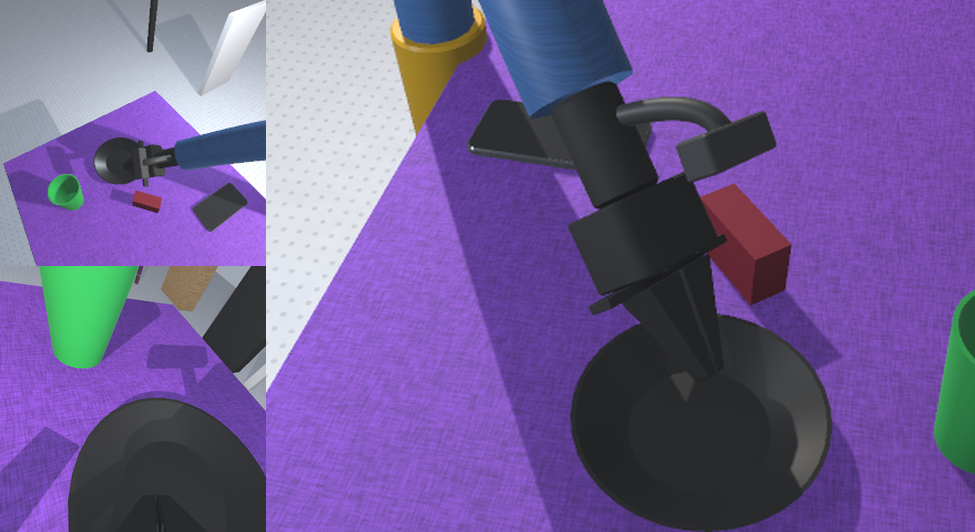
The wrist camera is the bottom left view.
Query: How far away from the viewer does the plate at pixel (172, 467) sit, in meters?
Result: Somewhere near 0.156 meters.
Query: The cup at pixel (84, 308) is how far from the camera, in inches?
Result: 5.5 inches, roughly.
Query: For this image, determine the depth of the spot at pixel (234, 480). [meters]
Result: The depth is 0.159 meters.
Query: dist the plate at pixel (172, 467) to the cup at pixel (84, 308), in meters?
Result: It's about 0.142 meters.
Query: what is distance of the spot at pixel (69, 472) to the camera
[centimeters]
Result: It's roughly 13.5 centimeters from the lens.
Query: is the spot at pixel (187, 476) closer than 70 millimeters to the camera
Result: no
